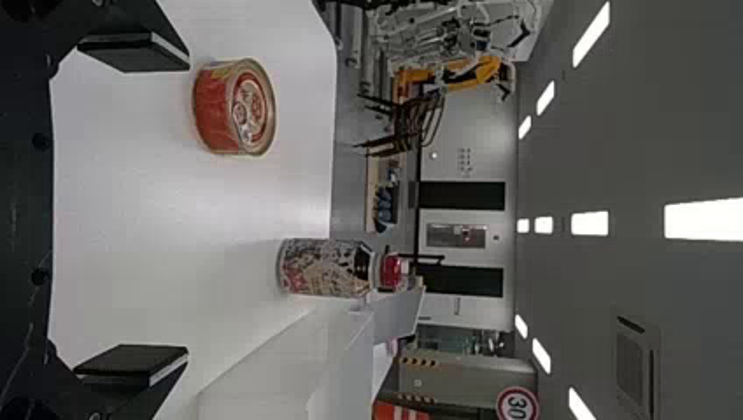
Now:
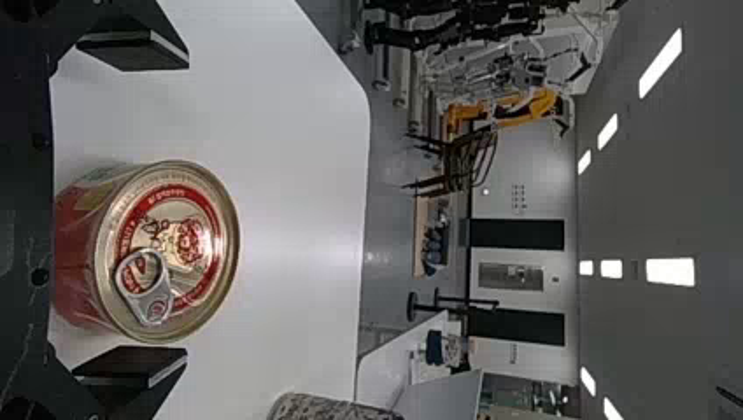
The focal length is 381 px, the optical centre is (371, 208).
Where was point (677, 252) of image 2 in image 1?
[596, 207]
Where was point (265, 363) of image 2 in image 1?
[277, 210]
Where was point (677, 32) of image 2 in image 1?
[605, 5]
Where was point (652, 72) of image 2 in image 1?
[584, 43]
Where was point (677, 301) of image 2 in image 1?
[595, 250]
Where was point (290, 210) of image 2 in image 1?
[288, 114]
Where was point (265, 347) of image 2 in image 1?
[276, 200]
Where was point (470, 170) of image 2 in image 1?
[419, 130]
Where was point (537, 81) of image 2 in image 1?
[481, 46]
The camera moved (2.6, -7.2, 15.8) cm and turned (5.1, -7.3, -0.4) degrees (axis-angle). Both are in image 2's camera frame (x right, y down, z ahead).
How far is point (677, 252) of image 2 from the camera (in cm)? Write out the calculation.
Match in image 1: (596, 207)
Lens distortion: small
Without the rotation = (596, 207) rotated by (-5.1, 7.3, 0.4) degrees = (668, 244)
Disparity in x = 668 - 677 = -9 px, too small to triangulate
Depth by eye ≈ 397.0 cm
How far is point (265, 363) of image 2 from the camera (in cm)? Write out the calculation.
Match in image 1: (277, 210)
Lens distortion: small
Without the rotation = (277, 210) rotated by (-5.1, 7.3, 0.4) degrees = (327, 243)
Disparity in y = 243 - 363 = -120 px
Pixels from centre = 243 - 208 = 35 px
Depth = (focal length * move down - pixels from centre * move ahead) / disparity = (381 * (-7.2) - 35 * 15.8) / (-120) = (-2743.2 - 553) / (-120) = -3296.2 / (-120) = 27.5 cm
